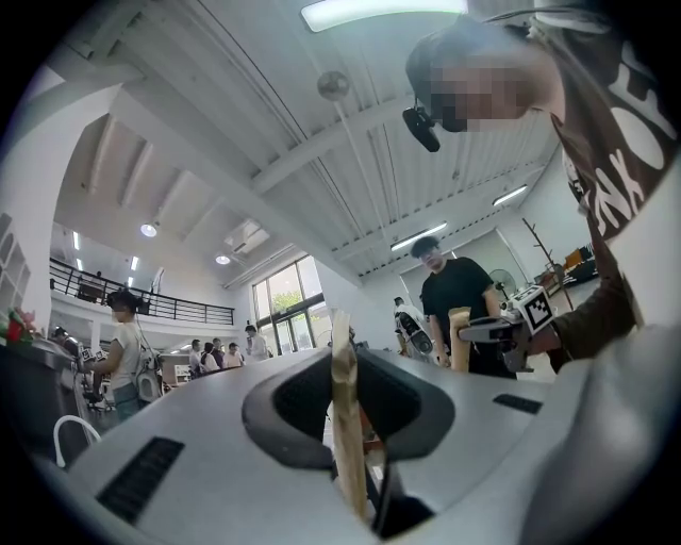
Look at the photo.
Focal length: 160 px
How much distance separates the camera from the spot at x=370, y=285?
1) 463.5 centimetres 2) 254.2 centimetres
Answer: 1) 463.5 centimetres
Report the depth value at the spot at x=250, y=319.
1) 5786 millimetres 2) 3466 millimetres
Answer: 1) 5786 millimetres
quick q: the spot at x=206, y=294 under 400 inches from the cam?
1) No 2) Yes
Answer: 2) Yes
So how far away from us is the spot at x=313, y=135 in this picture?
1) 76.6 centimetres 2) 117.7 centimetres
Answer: 2) 117.7 centimetres
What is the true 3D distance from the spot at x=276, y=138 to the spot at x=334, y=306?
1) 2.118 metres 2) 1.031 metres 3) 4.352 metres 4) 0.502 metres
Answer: 3) 4.352 metres
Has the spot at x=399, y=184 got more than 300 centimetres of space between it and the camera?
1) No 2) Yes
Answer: 1) No
